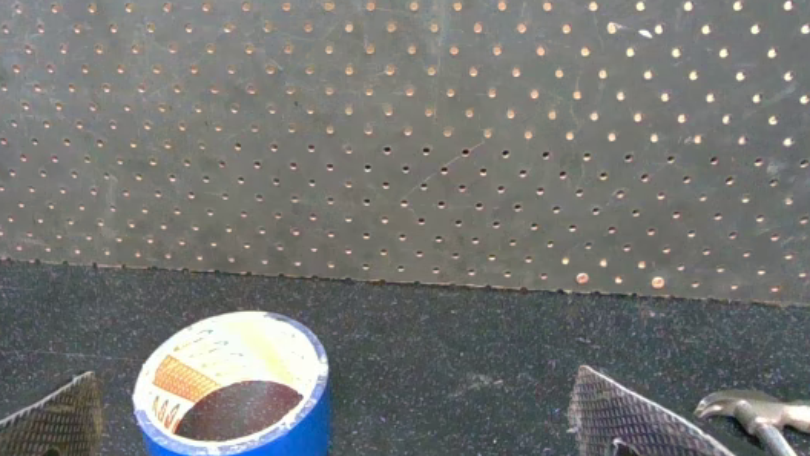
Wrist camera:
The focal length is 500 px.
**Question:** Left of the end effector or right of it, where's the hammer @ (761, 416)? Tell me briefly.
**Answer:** Measured against the claw, the hammer @ (761, 416) lies right.

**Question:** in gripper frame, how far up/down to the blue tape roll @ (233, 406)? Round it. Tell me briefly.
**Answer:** Move the gripper 15 cm down.

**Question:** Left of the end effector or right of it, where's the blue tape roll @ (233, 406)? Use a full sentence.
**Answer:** Measured against the claw, the blue tape roll @ (233, 406) lies left.

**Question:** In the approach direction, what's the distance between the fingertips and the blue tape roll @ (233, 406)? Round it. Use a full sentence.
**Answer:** The axial distance from the jaws to the blue tape roll @ (233, 406) is 13 cm.

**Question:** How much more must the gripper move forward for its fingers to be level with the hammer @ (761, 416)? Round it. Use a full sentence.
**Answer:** Measured along the approach axis, the fingertips are short of the hammer @ (761, 416) by 11 cm.

